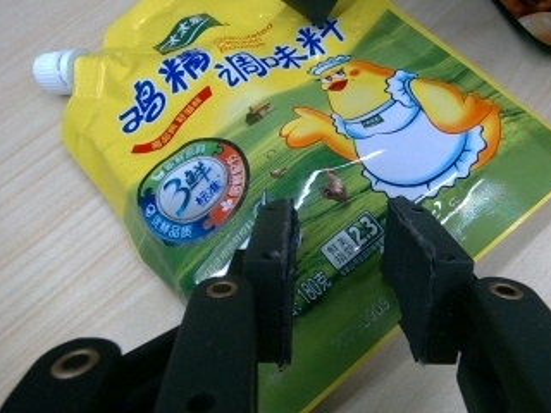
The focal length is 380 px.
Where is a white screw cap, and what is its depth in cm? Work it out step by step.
Location: (54, 71)
Opposite edges: (48, 90), (61, 50)
Size in pixels = √((61 - 48)² + (90 - 50)²) = 42 px
Actual size ≈ 2.0 cm
Distance from the camera = focal length · actual size / size in pixels = 380 · 2.0 / 42 = 18.1 cm
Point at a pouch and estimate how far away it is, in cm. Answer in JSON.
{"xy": [288, 129], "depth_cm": 13.0}
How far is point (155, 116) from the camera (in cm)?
15.3
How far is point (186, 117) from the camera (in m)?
0.147
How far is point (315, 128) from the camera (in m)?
0.130
